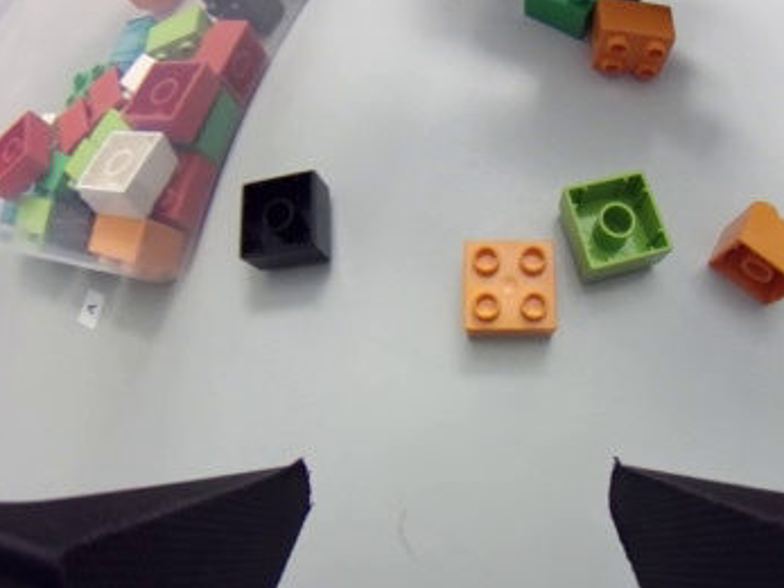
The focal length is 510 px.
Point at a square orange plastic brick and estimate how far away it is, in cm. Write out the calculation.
Pixel: (507, 265)
Opposite edges: (510, 240), (510, 333)
Size in pixels = 333 - 240 = 93 px
Physical size: about 3.2 cm
Depth = focal length * physical size / size in pixels = 510 * 3.2 / 93 = 17.5 cm
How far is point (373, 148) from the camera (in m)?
0.205
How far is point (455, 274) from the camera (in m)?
0.195
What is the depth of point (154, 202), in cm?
17.3
